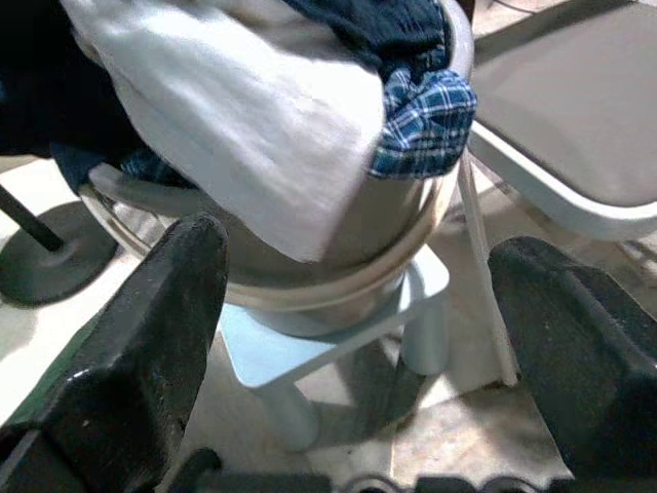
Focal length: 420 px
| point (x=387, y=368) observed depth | 0.769 m |
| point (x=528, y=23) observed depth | 0.621 m |
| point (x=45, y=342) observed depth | 0.892 m |
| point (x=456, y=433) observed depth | 0.692 m |
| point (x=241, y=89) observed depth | 0.194 m |
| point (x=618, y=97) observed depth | 0.494 m |
